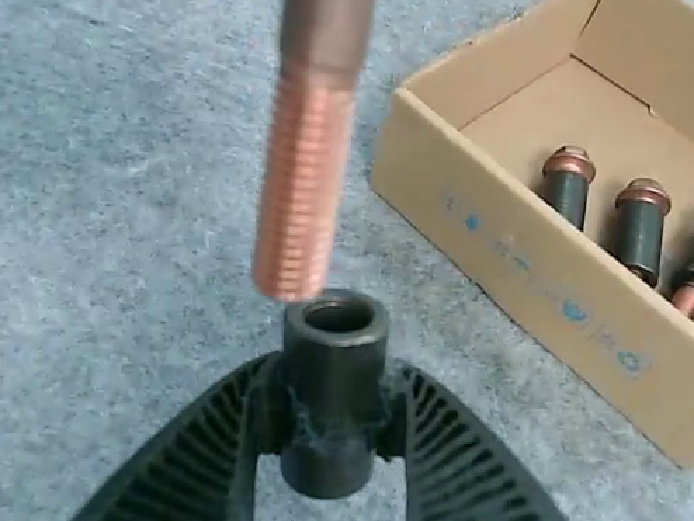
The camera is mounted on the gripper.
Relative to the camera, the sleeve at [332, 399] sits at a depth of 11.2cm.
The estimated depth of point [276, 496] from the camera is 18.3cm.
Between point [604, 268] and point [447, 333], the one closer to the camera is point [604, 268].
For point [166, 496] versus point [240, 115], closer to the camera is point [166, 496].
